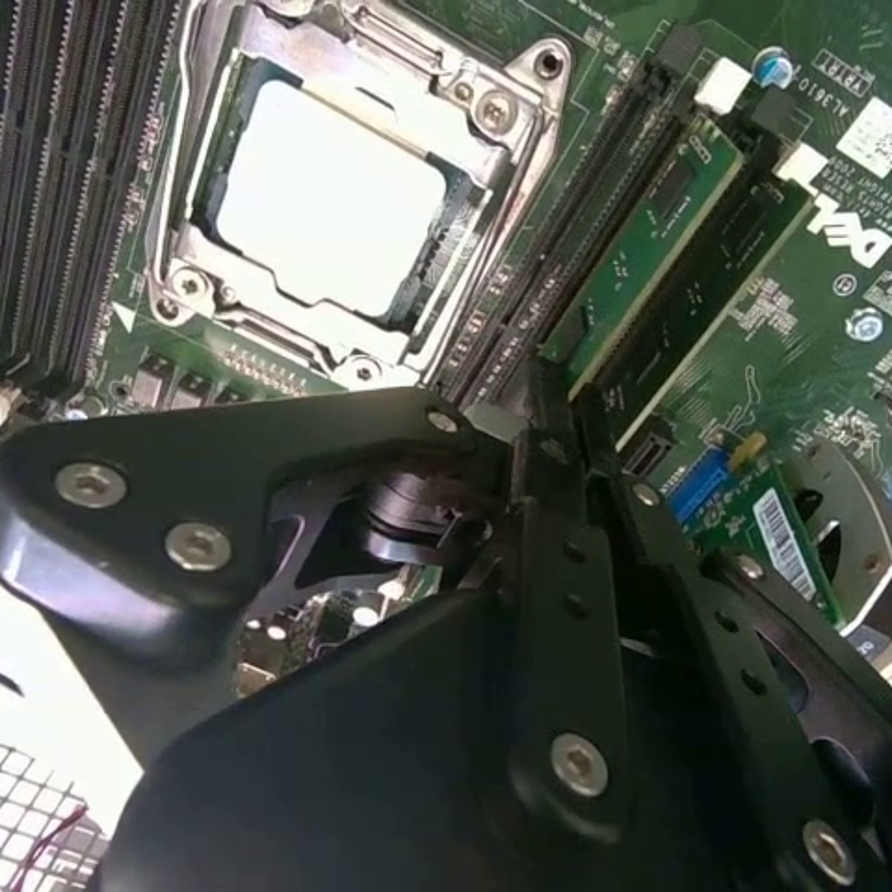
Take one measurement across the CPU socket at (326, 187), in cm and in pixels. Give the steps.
Physical size ~ 7.7 cm
Opposite edges: (175, 157), (515, 225)
Apparent size = sqrt((515 - 175)**2 + (225 - 157)**2) = 347 px
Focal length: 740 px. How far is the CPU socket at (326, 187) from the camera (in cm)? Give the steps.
Depth = focal length * physical size / apparent size = 740 * 7.7 / 347 = 16.4 cm
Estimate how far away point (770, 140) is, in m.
0.138
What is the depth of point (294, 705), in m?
0.067
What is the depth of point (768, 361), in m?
0.180
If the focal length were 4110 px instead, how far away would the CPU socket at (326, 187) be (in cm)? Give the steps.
Depth = focal length * physical size / apparent size = 4110 * 7.7 / 347 = 91.2 cm
